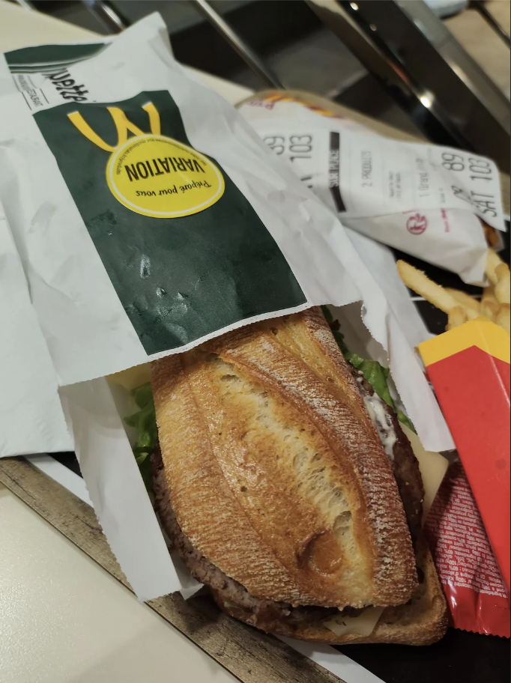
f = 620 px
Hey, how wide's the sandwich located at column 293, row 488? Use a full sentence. The sandwich located at column 293, row 488 is roughly 9.5cm across.
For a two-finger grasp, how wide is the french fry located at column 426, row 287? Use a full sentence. The span of the french fry located at column 426, row 287 from edge to edge is 0.9cm.
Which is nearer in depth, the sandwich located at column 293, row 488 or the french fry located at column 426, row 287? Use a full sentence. Weighing the sandwich located at column 293, row 488 against the french fry located at column 426, row 287 for camera distance, the nearer is the sandwich.
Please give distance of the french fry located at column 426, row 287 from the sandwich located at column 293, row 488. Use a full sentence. The french fry located at column 426, row 287 and the sandwich located at column 293, row 488 are 13.0cm apart.
